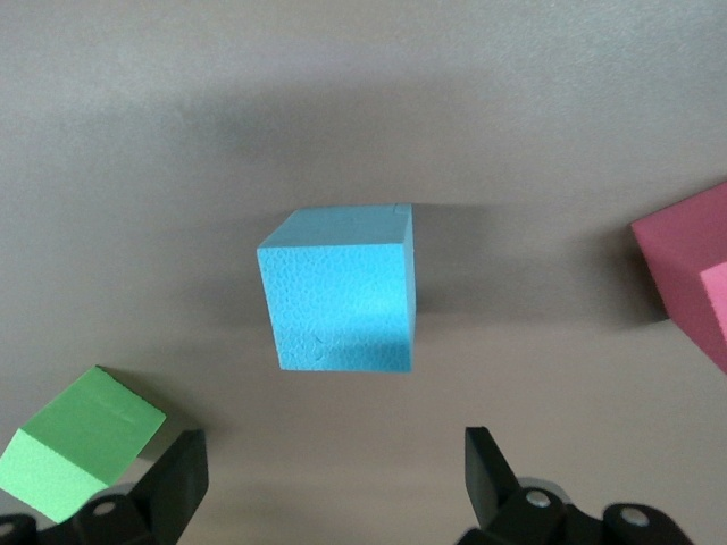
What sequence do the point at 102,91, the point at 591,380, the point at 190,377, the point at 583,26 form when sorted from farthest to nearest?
the point at 190,377 > the point at 591,380 > the point at 102,91 > the point at 583,26

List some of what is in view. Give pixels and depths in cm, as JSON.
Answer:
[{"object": "green block", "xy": [78, 442], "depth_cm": 25.7}, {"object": "light blue block", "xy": [341, 291], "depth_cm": 17.2}, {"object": "red block", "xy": [682, 267], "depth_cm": 16.7}]

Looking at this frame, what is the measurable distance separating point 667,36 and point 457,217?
0.358 ft

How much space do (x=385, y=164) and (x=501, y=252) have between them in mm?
73

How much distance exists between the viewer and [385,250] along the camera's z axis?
16.3 cm

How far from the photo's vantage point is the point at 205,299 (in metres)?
0.257

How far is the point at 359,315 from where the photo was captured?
0.175 meters

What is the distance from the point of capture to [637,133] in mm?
189

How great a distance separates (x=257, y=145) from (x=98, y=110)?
0.274ft

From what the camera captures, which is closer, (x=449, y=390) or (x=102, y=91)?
(x=102, y=91)

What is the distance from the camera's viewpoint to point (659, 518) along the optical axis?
3.72 inches

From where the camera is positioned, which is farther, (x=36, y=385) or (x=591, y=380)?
(x=36, y=385)

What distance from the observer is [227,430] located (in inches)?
11.82

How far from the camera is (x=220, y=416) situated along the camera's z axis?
296 mm

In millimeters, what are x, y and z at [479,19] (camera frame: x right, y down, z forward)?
(47, -105, 180)

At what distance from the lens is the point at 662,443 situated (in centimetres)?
25.5

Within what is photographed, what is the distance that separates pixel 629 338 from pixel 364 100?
183mm

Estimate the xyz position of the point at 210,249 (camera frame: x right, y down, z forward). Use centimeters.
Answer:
(-8.6, -1.4, 24.2)
